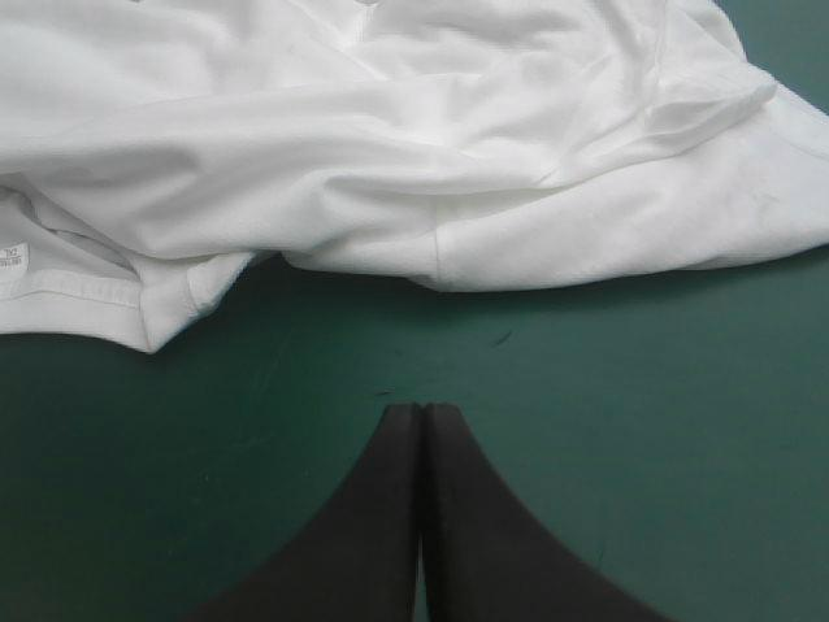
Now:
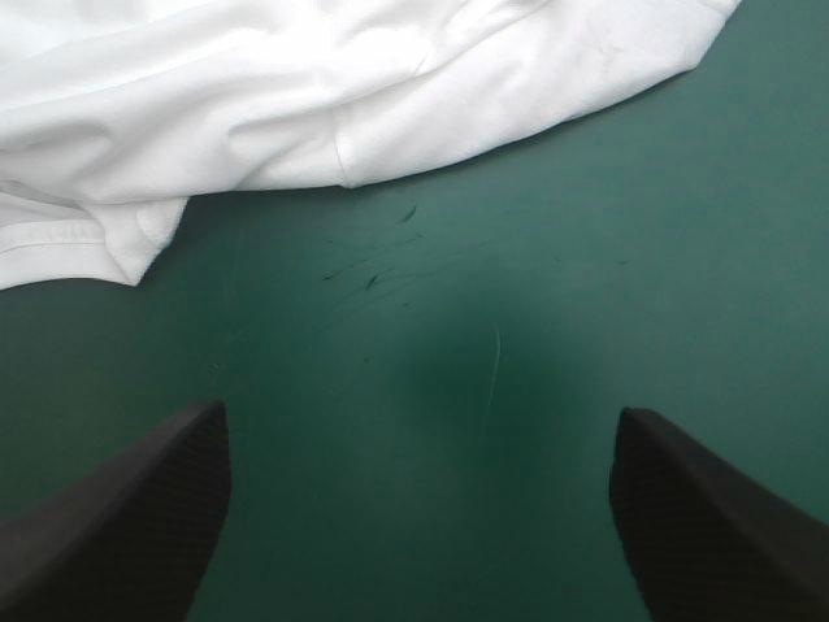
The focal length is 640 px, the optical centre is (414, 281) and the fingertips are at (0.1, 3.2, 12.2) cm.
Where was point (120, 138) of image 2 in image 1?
[207, 174]
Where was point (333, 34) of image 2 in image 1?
[456, 136]
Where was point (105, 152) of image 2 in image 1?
[186, 189]
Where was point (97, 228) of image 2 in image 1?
[137, 291]
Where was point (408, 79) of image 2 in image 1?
[528, 189]
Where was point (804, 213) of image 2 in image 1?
out of view
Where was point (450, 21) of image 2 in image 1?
[583, 148]
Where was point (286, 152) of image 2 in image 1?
[379, 231]
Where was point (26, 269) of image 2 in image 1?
[39, 316]
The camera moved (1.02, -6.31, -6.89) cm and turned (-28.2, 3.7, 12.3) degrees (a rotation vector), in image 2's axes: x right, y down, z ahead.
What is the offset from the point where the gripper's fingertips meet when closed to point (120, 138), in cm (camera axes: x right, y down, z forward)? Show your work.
Same point in image 1: (207, 174)
Lens distortion: small
Corrected for the turn = (207, 174) rotated by (28.2, -3.7, -12.3) degrees = (45, -148)
Parallax in y = -148 - 138 = -286 px
Pixels from centre = -148 - 281 = -429 px
Depth = (focal length * move down - pixels from centre * move ahead) / parallax = (640 * (-6.31) - (-429) * (-6.89)) / (-286) = (-4038.4 - 2955.81) / (-286) = -6994.21 / (-286) = 24.5 cm
Right of the camera ≈ -11.1 cm
Down from the camera ≈ -5.4 cm
From the fingertips = (right, down, depth) - fingertips = (-11.1, -5.4, 24.5) - (0.1, 3.2, 12.2) = (-11.2, -8.6, 12.3) cm
Is that point where the fingertips would close? no
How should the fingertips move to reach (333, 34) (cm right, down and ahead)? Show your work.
Same point in image 1: (456, 136)
Lens distortion: small
Corrected for the turn = (456, 136) rotated by (28.2, -3.7, -12.3) degrees = (338, -275)
Parallax in y = -275 - 34 = -309 px
Pixels from centre = -275 - 281 = -556 px
Depth = (focal length * move down - pixels from centre * move ahead) / parallax = (640 * (-6.31) - (-556) * (-6.89)) / (-309) = (-4038.4 - 3830.84) / (-309) = -7869.24 / (-309) = 25.5 cm
Right of the camera = (x - centre x) * depth / focal length = (333 - 414) * 25.5 / 640 = -3.2 cm
Down from the camera = (y - centre y) * depth / focal length = (34 - 281) * 25.5 / 640 = -9.8 cm
From the fingertips = (right, down, depth) - fingertips = (-3.2, -9.8, 25.5) - (0.1, 3.2, 12.2) = (-3.3, -13.0, 13.3) cm
Is that point where the fingertips would close? no
